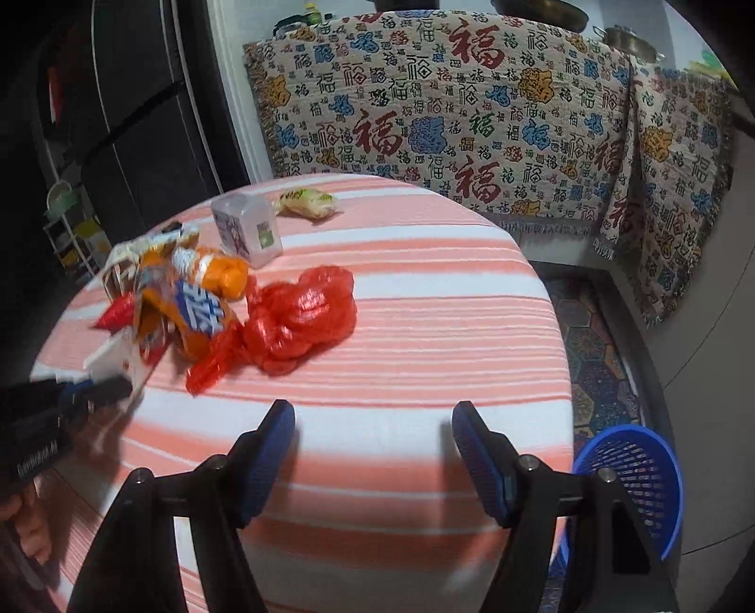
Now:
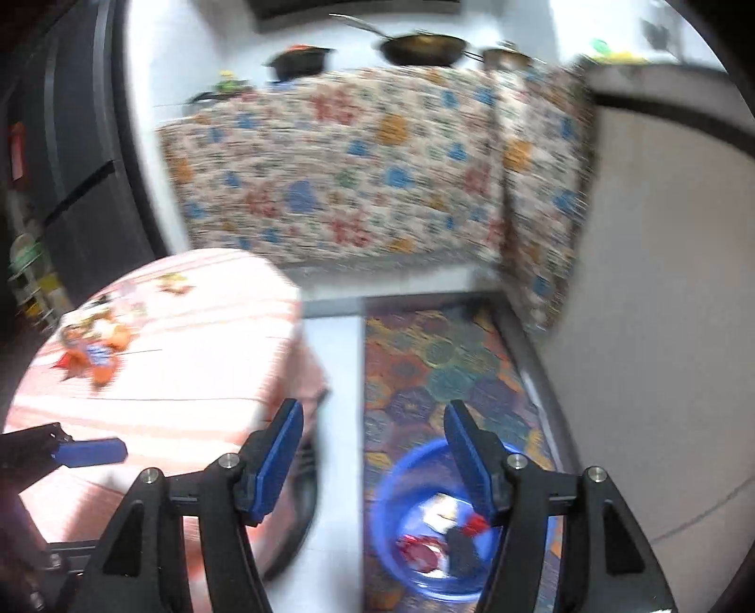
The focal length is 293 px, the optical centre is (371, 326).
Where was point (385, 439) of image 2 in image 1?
hidden
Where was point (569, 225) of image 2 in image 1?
[702, 225]
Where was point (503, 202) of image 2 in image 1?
[632, 184]
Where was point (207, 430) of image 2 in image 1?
hidden
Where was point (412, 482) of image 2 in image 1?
hidden
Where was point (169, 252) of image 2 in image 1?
[249, 185]
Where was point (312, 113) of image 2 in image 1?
[448, 46]
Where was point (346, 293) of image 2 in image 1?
hidden
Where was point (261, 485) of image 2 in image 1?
on the gripper
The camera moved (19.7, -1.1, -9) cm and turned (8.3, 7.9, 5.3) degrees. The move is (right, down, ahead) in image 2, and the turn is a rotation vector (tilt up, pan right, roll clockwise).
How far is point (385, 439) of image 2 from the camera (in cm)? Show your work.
In image 1: hidden, so can't triangulate
Estimated depth ≈ 65.8 cm
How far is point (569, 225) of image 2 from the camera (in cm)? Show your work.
In image 1: (702, 225)
Lens distortion: too large to triangulate
Estimated depth ≈ 45.2 cm
